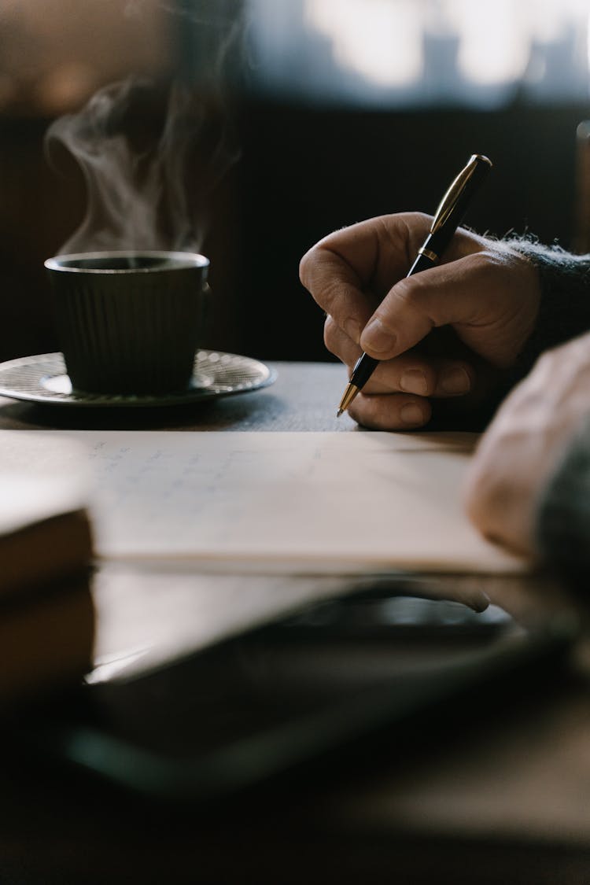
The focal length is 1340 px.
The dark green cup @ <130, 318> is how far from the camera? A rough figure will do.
65 centimeters
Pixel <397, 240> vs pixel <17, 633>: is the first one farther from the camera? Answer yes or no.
yes
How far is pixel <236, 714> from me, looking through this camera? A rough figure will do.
45 centimeters
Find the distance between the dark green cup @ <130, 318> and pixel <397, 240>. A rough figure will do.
15 centimeters
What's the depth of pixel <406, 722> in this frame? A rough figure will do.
43 centimeters
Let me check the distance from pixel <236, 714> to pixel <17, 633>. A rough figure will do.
8 centimeters
